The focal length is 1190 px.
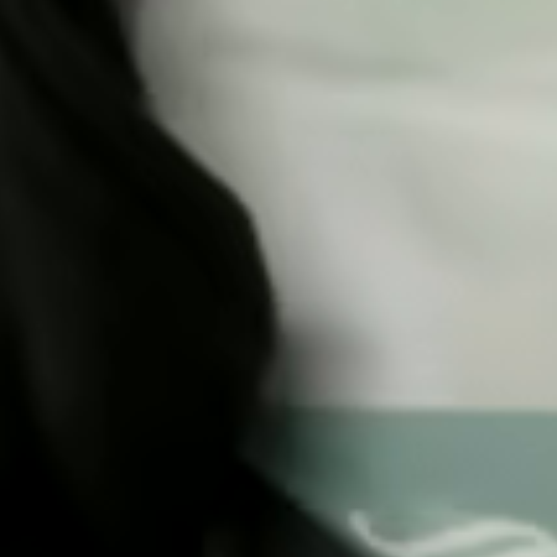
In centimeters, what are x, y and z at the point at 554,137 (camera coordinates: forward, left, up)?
(13.1, -2.9, 1.5)

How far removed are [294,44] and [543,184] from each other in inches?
1.28

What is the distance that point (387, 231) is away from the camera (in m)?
0.142

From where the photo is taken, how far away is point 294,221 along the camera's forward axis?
5.72 inches

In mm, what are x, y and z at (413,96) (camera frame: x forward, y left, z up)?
(138, -15, 21)

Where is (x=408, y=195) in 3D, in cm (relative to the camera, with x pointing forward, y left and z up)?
(14.2, -1.5, 1.0)

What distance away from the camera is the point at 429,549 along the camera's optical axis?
0.488 ft

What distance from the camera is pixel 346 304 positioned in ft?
0.476

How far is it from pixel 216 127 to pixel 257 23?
14 mm

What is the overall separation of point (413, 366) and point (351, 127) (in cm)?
3.0

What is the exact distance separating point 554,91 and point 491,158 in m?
0.010

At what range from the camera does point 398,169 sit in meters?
0.141

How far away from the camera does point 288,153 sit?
0.144 m

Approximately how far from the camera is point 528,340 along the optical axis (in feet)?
0.463

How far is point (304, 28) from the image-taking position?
5.51 inches

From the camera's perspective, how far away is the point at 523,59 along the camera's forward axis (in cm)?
13.0

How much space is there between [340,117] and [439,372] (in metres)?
0.033

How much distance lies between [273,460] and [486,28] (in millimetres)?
59
